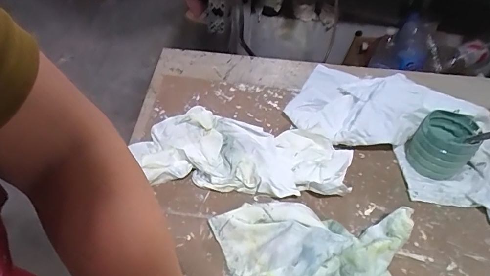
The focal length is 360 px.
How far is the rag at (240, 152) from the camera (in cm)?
43.0
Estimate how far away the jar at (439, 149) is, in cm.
45.1
